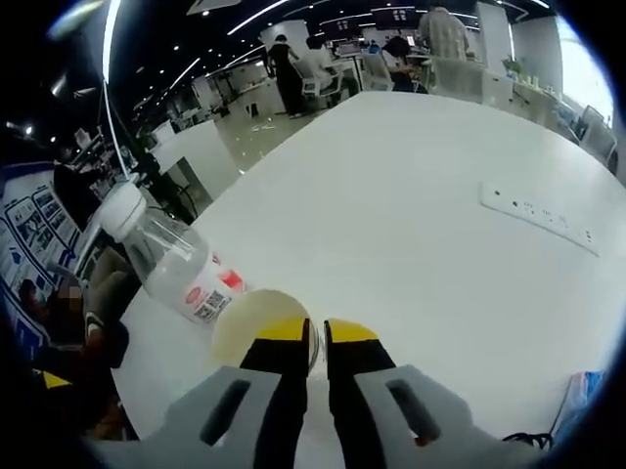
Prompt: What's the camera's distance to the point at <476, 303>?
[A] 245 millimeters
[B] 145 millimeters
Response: [B] 145 millimeters

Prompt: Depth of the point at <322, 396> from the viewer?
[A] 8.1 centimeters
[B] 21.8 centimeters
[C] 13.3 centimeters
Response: [C] 13.3 centimeters

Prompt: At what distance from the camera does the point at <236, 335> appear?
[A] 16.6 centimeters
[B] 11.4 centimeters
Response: [B] 11.4 centimeters

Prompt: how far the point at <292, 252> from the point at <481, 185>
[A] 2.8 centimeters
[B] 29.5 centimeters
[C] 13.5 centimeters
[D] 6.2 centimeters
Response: [B] 29.5 centimeters

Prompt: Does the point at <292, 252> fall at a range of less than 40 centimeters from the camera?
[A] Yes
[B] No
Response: [A] Yes

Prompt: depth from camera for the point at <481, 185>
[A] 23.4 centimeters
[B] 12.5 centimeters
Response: [A] 23.4 centimeters

